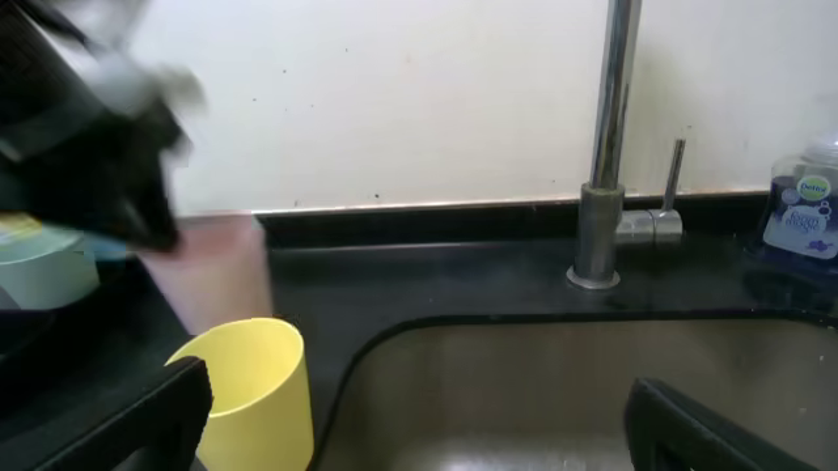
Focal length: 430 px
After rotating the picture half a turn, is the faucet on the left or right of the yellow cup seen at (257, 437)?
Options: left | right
left

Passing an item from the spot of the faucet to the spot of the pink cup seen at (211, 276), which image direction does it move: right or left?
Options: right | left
left

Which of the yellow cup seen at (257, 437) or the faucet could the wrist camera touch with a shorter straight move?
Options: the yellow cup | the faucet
the yellow cup

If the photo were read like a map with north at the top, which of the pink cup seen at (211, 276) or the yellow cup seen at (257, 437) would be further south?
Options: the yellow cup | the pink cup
the yellow cup

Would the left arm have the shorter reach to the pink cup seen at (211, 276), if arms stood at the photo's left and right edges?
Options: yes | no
yes

